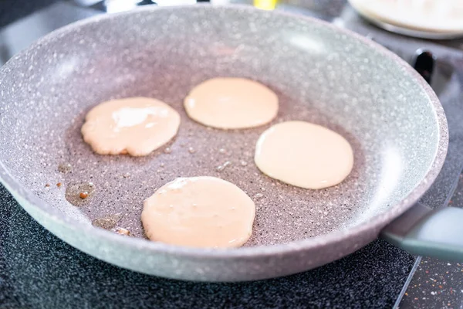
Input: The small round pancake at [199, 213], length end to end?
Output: Approx. 7.3 cm
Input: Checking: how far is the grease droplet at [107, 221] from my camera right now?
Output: Approx. 49.6 cm
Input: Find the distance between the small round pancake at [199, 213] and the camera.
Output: Approx. 49.1 cm
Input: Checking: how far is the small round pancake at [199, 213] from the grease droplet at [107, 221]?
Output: Approx. 6.1 cm
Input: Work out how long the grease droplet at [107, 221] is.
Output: Approx. 1.9 cm
